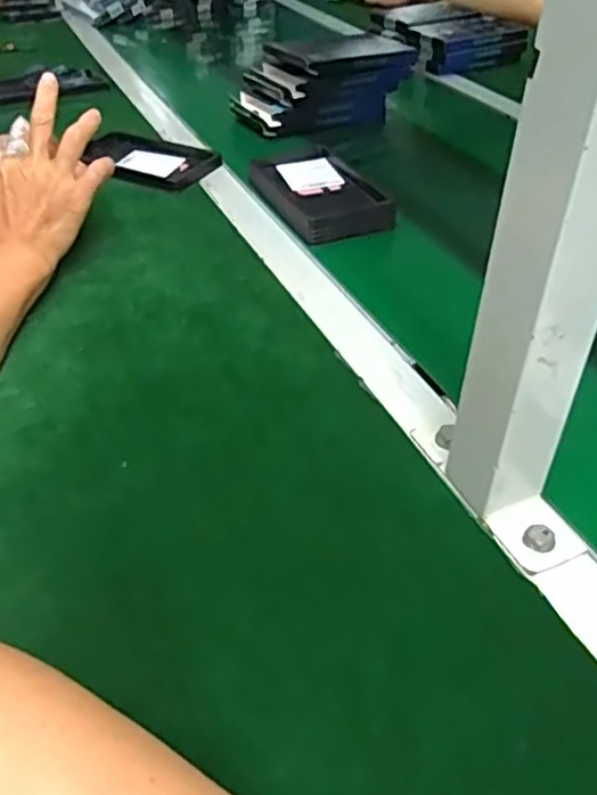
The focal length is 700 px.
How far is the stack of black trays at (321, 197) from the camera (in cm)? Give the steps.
Edge pixels: (250, 166), (394, 226)
Actual size ≈ 15.8 cm
Apparent size = √((394 - 250)² + (226 - 166)²) = 156 px
Depth = focal length · actual size / apparent size = 700 · 15.8 / 156 = 70.9 cm
